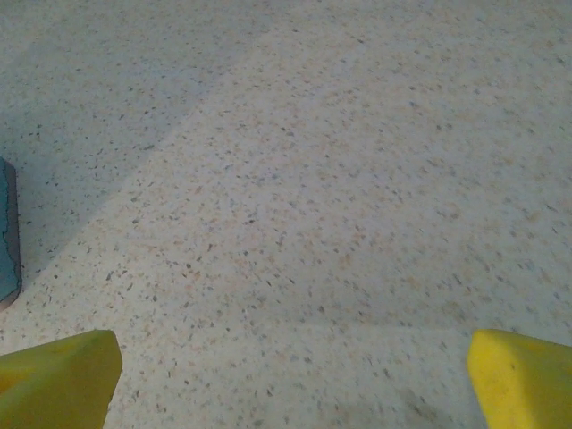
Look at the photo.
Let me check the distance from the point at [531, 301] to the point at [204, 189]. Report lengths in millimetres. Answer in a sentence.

As the crow flies, the point at [531, 301] to the point at [204, 189] is 186 mm.

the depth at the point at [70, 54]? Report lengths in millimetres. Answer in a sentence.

In this image, the depth of the point at [70, 54] is roughly 330 mm.

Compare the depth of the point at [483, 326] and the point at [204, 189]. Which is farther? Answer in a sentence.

Out of the point at [483, 326] and the point at [204, 189], the one further from the camera is the point at [204, 189].

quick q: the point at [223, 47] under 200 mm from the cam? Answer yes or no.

No.

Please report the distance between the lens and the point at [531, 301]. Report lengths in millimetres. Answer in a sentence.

The estimated depth of the point at [531, 301] from the camera is 161 mm.

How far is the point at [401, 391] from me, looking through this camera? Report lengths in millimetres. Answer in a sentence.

The depth of the point at [401, 391] is 150 mm.

